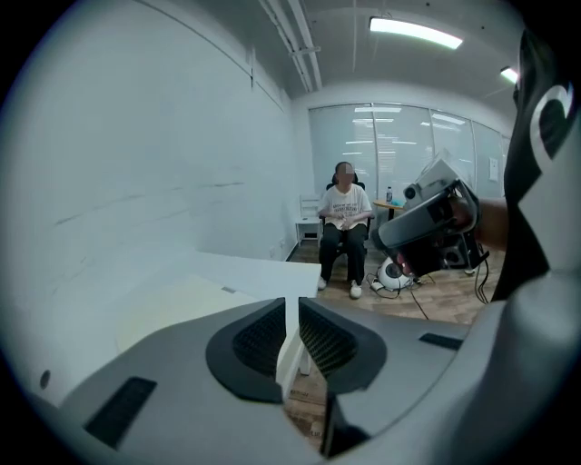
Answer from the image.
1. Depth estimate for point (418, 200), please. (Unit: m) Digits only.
0.15
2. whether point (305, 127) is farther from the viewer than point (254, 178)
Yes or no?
Yes
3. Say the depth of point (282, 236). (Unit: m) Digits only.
1.66
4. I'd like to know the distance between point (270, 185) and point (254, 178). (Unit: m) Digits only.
0.29
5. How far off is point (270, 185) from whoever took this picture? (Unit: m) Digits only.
1.34
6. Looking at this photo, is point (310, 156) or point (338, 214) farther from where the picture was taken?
point (310, 156)
